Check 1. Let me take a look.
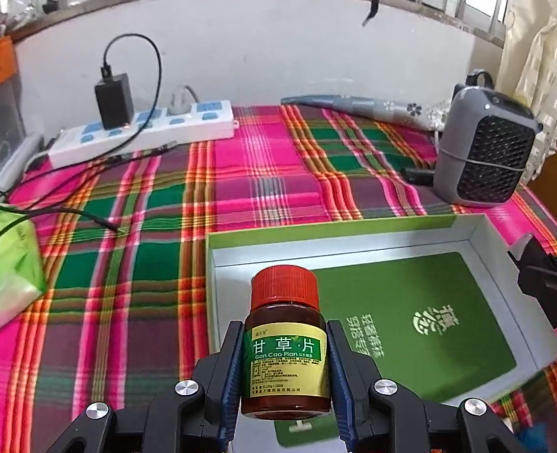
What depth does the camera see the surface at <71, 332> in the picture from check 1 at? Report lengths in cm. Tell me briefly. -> It's roughly 16.7 cm from the lens.
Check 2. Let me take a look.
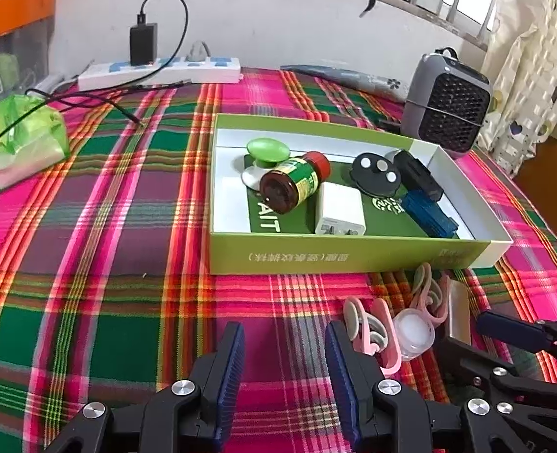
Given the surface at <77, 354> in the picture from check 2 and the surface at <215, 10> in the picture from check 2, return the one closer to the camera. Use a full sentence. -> The surface at <77, 354> in the picture from check 2 is in front.
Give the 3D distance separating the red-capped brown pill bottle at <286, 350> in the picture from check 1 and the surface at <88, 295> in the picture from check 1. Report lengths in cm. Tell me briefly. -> It's about 17.8 cm.
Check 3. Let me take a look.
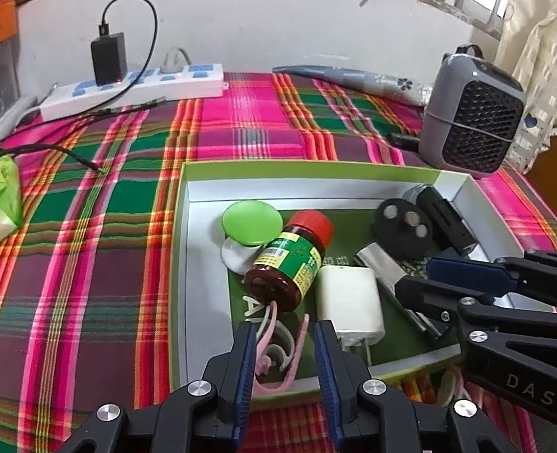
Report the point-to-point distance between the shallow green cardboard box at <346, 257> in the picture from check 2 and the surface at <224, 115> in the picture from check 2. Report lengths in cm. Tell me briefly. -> They're about 16.1 cm apart.
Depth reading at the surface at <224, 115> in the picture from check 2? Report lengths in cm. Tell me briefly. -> Depth: 24.8 cm.
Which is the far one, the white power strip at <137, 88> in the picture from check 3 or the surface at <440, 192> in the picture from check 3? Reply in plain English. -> Farther: the white power strip at <137, 88> in the picture from check 3
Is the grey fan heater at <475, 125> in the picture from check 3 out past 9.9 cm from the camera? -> yep
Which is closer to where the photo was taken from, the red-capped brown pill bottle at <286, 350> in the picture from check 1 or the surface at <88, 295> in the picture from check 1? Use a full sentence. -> It looks like the red-capped brown pill bottle at <286, 350> in the picture from check 1 is nearer.
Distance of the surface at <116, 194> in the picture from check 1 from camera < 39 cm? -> yep
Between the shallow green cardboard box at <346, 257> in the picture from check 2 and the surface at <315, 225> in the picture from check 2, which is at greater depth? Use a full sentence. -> That would be the surface at <315, 225> in the picture from check 2.
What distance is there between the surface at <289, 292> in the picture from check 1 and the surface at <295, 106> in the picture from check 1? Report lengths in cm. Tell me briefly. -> About 40.8 cm, straight-line.
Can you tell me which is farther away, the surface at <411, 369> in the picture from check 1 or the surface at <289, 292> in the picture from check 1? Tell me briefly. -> Probably the surface at <411, 369> in the picture from check 1.
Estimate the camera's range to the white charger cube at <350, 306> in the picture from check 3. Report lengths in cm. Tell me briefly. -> Around 14.4 cm.
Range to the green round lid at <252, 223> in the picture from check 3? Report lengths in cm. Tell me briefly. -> Estimated at 16.1 cm.
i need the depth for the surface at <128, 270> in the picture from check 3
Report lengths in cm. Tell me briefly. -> 16.7 cm.
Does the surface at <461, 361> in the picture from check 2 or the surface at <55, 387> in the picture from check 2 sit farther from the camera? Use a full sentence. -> The surface at <461, 361> in the picture from check 2 is the more distant one.
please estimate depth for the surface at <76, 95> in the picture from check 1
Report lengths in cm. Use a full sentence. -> The camera is 43.0 cm from the surface at <76, 95> in the picture from check 1.
